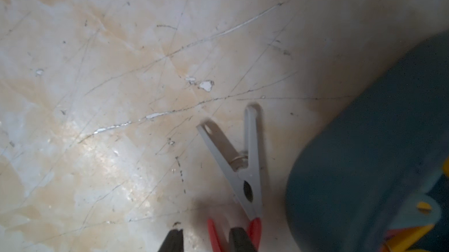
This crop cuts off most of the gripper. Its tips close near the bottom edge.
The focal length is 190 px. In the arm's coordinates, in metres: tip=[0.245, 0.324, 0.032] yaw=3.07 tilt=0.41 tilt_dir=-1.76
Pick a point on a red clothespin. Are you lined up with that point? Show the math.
Red clothespin: pixel (216, 251)
Where the gripper would land: (203, 224)
Gap right in the picture ≈ 0.008 m
Gap up in the picture ≈ -0.010 m
Picture right, in the arm's axes = (cos(yaw), sin(yaw)) = (cos(3.07), sin(3.07)) = (-0.997, 0.072)
Picture up, in the arm's axes = (-sin(yaw), cos(yaw)) = (-0.072, -0.997)
Move = gap right × picture right + gap up × picture up = 0.008 × (-0.997, 0.072) + (-0.010) × (-0.072, -0.997) = (-0.007, 0.011) m
Goal = tip + move = (0.245, 0.324) + (-0.007, 0.011) = (0.238, 0.335) m
Length of the move = √((-0.007)² + 0.011²) = 0.013 m
Lined up (within 0.02 m)? 0.013 < 0.02, so yes
